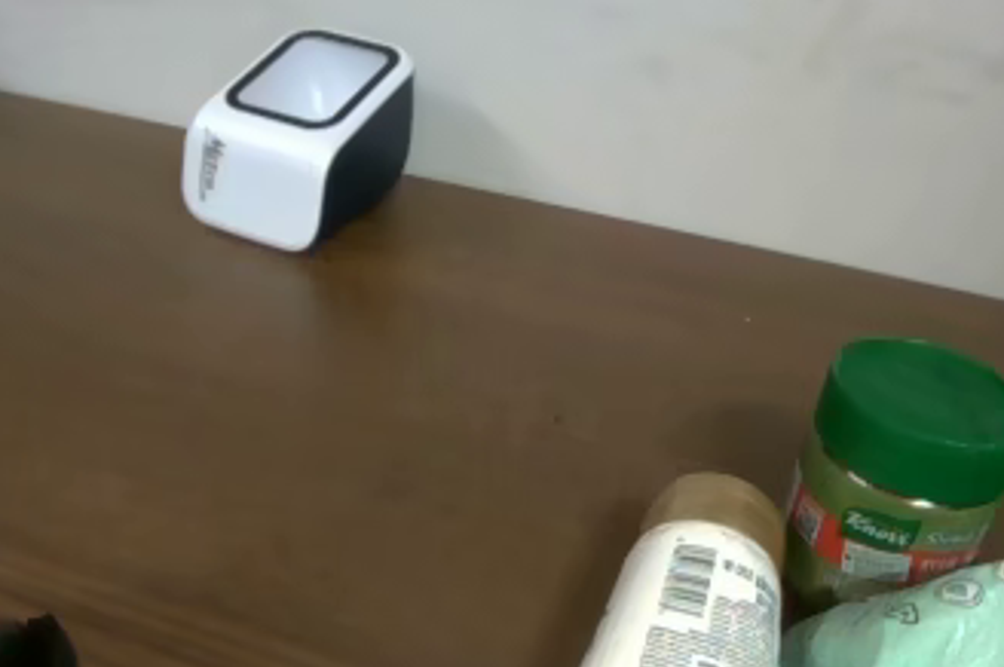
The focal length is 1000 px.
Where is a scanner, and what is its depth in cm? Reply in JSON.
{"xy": [301, 139], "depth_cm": 51.4}
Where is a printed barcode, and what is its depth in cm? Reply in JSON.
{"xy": [690, 579], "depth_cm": 28.7}
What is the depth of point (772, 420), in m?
0.451
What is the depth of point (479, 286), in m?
0.526
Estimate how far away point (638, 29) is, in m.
0.577
